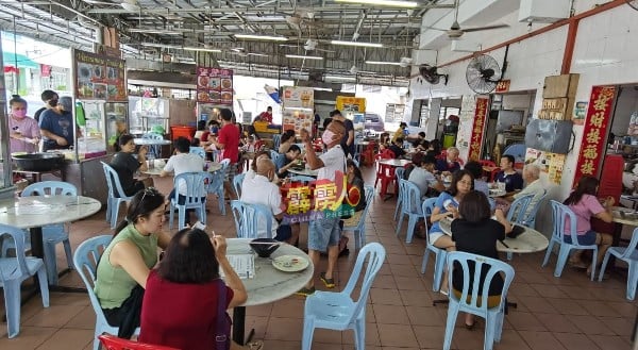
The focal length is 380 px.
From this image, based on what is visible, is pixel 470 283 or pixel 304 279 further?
pixel 470 283

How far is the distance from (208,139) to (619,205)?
6.88 m

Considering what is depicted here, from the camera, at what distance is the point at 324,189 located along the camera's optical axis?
12.0ft

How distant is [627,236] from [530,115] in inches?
147

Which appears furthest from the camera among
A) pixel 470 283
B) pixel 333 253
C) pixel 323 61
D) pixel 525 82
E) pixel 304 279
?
pixel 323 61

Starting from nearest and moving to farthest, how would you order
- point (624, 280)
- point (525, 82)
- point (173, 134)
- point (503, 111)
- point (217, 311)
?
point (217, 311) → point (624, 280) → point (525, 82) → point (503, 111) → point (173, 134)

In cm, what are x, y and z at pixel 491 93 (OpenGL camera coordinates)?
(329, 156, -729)

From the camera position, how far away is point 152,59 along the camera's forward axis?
16.3 metres

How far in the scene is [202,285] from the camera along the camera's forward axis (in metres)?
1.53

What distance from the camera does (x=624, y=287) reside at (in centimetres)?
417

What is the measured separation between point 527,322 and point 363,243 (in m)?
1.93

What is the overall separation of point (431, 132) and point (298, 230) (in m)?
8.81

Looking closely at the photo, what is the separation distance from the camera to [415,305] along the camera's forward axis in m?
3.46

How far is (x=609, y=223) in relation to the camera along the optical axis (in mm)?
4473

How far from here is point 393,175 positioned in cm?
759

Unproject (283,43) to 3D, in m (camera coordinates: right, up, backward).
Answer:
(-1.51, 5.59, -16.25)

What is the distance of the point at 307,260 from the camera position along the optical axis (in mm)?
2422

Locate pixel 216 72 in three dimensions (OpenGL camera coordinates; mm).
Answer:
(-2809, 2795, -10492)

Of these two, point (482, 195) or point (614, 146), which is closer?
point (482, 195)

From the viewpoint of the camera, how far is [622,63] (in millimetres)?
4168

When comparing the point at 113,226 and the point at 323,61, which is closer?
the point at 113,226

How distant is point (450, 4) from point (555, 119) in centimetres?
350

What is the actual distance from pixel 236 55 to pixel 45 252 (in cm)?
1547
